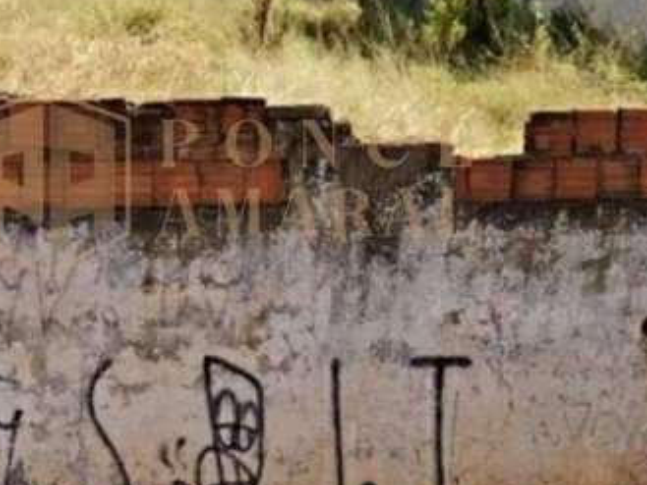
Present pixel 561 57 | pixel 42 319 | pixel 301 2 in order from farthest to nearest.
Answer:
pixel 301 2, pixel 561 57, pixel 42 319

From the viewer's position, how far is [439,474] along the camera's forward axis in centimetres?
301

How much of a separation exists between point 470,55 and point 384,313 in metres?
6.00

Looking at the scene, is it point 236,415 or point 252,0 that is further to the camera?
point 252,0

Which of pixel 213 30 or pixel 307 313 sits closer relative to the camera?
pixel 307 313

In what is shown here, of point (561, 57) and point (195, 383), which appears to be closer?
point (195, 383)

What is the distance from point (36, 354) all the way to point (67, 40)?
11.4 feet

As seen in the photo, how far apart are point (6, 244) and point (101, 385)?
0.53m

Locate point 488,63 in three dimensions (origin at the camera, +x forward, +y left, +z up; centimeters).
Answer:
(749, -136, 149)

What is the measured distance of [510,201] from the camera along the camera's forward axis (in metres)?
2.83

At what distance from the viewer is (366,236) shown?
277 cm

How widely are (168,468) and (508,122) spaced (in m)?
2.58

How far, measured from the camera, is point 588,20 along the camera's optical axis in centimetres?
1154

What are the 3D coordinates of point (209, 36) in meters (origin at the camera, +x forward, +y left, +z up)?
(6.25, 0.82, 1.48)

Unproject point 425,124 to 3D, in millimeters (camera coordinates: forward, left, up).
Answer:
(3663, -412, 483)

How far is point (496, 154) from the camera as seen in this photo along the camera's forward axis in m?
3.13

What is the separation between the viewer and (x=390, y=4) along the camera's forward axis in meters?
12.4

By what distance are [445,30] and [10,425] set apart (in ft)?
22.5

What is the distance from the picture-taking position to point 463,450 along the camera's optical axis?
3.00 metres

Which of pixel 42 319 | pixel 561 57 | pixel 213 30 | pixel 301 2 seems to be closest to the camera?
pixel 42 319

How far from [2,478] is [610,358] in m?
1.98

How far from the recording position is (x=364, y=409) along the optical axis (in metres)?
2.90

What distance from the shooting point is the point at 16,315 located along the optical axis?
262 centimetres
